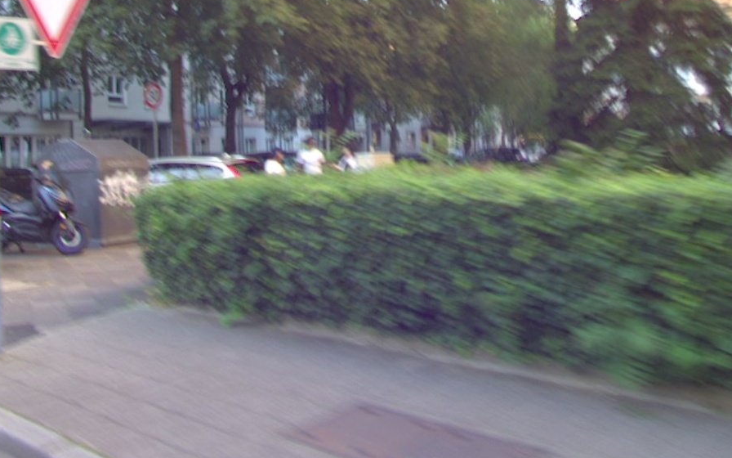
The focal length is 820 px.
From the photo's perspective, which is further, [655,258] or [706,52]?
[706,52]

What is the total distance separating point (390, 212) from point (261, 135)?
48.4 meters

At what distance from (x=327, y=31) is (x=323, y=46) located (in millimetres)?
377

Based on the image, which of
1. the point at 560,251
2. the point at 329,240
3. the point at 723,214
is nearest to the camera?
the point at 723,214

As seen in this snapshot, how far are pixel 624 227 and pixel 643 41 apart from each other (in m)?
20.2

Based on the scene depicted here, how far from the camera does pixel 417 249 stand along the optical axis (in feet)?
18.8

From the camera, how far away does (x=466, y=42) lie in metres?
23.7

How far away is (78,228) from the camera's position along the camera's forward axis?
1235 centimetres

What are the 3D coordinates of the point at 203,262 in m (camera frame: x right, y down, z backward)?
(-1.50, 0.29, -7.49)

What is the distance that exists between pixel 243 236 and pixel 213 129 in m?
40.2

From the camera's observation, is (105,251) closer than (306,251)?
No

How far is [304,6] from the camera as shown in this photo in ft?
57.3

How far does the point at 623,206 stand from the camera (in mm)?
4726

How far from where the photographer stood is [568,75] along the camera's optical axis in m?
22.3

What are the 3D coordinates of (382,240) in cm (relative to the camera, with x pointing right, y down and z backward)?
(12, 8, -587)

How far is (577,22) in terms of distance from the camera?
26.5m

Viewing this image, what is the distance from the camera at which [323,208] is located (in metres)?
6.26

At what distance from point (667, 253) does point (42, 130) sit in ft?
111

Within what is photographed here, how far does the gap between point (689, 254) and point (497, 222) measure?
1189 mm

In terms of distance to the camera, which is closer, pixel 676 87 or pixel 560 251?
pixel 560 251

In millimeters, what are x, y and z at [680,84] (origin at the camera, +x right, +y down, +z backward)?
(8237, -3695, -21451)

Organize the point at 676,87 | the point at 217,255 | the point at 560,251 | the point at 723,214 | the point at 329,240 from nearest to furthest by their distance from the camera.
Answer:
the point at 723,214, the point at 560,251, the point at 329,240, the point at 217,255, the point at 676,87

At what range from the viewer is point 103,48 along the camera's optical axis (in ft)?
45.6
